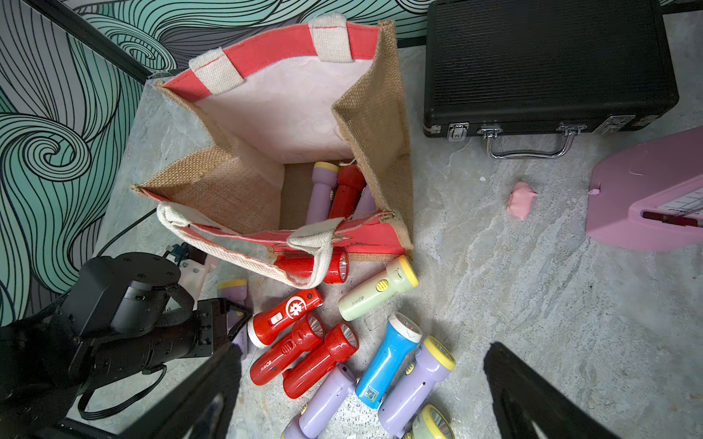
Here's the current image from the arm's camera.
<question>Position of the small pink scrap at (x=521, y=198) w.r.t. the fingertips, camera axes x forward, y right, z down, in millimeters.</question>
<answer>[251, 230, -74]</answer>
